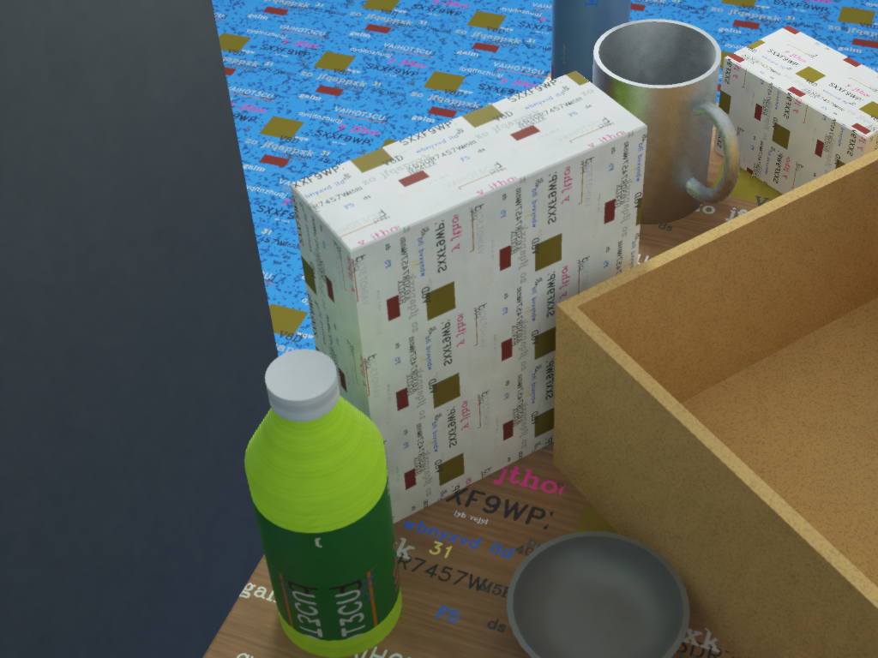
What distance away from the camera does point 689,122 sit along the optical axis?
32.43 inches

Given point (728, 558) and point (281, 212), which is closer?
point (728, 558)

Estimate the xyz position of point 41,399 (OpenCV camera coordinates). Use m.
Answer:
(-0.300, 0.053, 1.001)

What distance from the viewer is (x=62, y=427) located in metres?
1.036

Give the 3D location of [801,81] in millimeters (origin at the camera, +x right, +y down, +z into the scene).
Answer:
(232, -158, 851)

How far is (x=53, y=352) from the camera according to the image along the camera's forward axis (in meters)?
1.002

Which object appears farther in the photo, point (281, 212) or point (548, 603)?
point (281, 212)

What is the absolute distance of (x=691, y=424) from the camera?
0.589m

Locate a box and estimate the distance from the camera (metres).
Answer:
[467, 274], 0.620 metres

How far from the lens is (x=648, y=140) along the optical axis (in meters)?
0.828

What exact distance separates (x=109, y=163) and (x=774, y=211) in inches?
21.18

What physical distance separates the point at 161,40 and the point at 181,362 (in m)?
0.299

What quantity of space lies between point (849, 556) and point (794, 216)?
180 millimetres

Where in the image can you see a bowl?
(598,600)

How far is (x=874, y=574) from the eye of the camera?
66.6cm

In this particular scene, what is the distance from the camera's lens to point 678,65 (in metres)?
0.871

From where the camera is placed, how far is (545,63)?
248.9 centimetres

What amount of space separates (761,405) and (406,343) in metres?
0.237

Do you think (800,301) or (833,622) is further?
(800,301)
